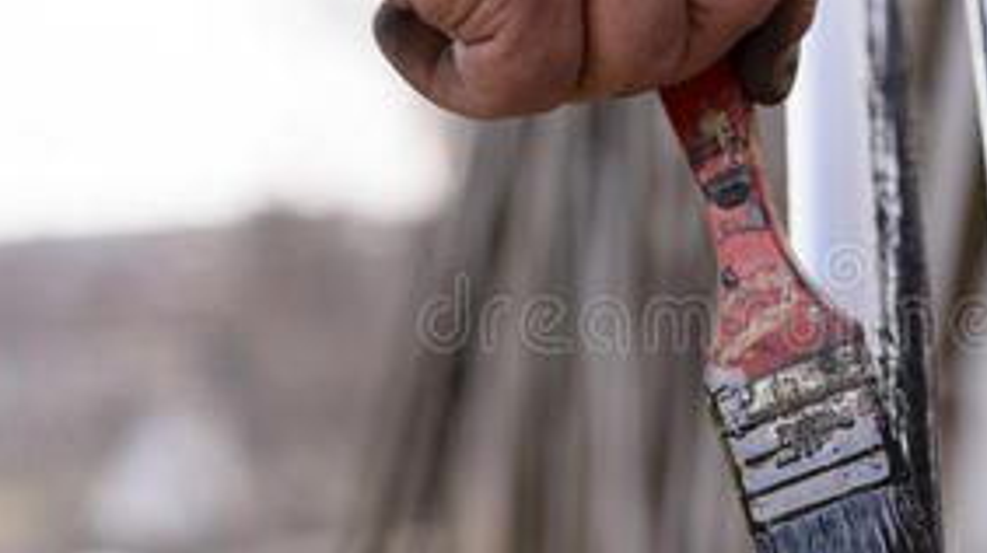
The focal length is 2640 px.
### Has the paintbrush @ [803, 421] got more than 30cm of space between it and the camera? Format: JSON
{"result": true}

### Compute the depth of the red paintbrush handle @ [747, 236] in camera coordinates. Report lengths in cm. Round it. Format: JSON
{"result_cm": 61}

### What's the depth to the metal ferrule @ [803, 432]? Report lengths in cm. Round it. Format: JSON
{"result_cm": 58}

